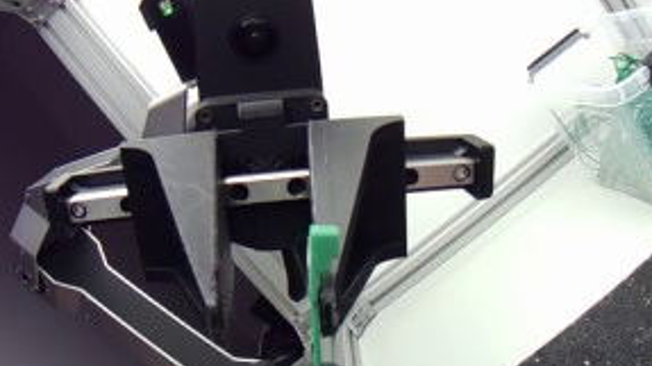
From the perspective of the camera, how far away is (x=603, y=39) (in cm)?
63.8

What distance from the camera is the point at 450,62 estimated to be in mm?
787

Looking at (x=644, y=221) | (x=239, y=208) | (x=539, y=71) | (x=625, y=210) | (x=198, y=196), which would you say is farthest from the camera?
(x=539, y=71)

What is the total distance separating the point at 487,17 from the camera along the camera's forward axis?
0.772 m

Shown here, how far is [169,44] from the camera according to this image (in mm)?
250

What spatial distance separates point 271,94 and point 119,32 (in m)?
0.701

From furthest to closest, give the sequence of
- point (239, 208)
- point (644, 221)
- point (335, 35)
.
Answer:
point (335, 35), point (644, 221), point (239, 208)

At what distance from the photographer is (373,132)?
0.518 ft

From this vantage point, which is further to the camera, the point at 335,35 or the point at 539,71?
the point at 335,35

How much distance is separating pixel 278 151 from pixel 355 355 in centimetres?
59.2

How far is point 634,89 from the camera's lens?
386mm

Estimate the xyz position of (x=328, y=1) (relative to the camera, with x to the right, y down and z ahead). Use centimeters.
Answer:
(0.4, -28.4, 77.1)

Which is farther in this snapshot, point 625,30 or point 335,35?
point 335,35

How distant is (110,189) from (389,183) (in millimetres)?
99

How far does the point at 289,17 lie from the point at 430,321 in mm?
573

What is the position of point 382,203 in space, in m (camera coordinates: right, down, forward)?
(0.019, 0.007, 0.171)

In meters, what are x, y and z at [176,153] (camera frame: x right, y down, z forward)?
(-0.044, -0.009, 0.147)

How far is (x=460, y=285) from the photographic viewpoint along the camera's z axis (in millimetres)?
698

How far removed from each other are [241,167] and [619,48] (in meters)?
0.650

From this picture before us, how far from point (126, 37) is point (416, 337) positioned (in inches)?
25.31

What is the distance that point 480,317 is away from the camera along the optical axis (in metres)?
0.596

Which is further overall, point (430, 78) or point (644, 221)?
point (430, 78)

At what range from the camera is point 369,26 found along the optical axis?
2.552 ft
